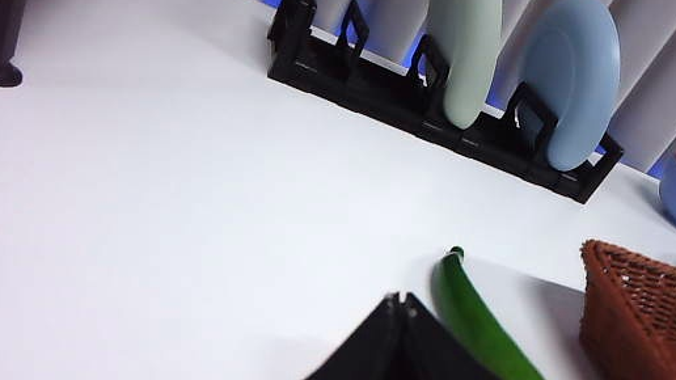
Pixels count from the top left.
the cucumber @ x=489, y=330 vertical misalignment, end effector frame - 12.9 centimetres down
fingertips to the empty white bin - Empty white bin not visible
